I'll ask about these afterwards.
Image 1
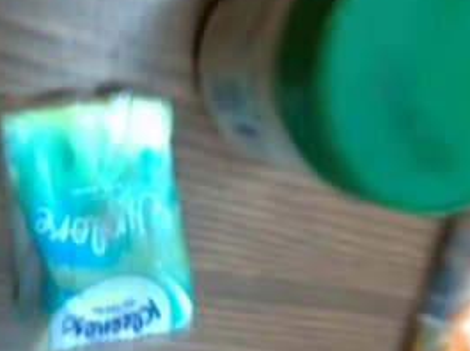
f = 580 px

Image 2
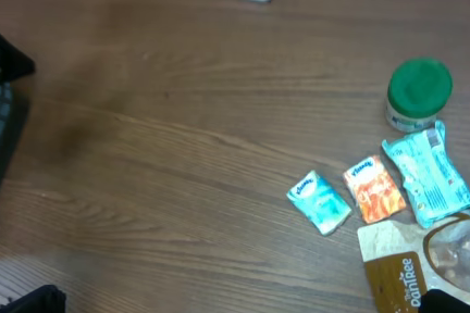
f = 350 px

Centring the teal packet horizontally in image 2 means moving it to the left.
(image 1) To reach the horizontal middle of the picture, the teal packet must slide right.
